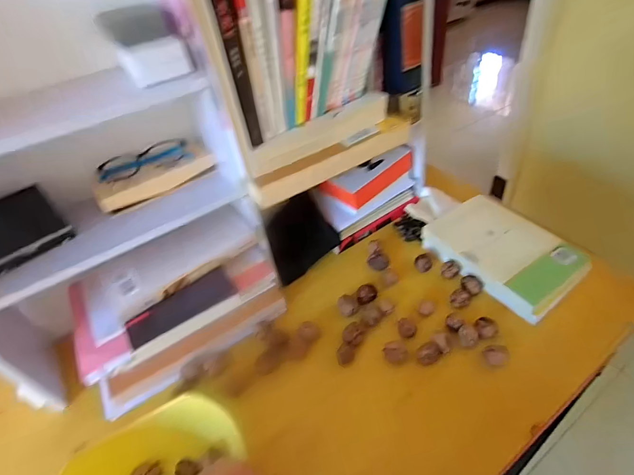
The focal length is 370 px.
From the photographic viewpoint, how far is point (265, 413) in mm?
519

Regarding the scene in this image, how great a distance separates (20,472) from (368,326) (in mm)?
568

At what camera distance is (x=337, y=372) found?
54.7 centimetres

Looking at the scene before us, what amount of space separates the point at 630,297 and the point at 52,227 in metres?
0.897

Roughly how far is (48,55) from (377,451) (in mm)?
923

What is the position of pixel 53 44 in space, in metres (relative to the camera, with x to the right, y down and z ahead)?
(-0.513, -0.380, 0.766)

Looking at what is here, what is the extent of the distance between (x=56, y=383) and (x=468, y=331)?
0.681 metres

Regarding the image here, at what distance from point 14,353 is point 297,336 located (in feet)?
1.425

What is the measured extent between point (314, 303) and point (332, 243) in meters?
0.132

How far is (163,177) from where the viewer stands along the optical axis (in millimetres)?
572

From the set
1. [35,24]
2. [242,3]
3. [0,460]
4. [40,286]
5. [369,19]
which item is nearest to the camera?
[242,3]

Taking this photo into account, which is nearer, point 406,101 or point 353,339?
point 353,339

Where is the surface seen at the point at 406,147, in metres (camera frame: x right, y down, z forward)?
(0.182, -0.182, 0.731)

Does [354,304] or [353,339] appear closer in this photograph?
[353,339]

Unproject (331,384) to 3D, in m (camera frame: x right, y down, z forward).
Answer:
(0.023, 0.215, 0.537)

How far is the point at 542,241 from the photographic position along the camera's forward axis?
2.069ft

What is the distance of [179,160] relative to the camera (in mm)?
577

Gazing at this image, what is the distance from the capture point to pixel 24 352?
62.0cm

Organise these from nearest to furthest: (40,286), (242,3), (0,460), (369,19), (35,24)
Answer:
(242,3) → (40,286) → (369,19) → (0,460) → (35,24)

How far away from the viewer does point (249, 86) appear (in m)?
0.477

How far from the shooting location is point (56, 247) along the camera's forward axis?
51.8 cm

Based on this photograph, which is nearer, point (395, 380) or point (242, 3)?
point (242, 3)

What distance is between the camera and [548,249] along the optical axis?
62.4 cm
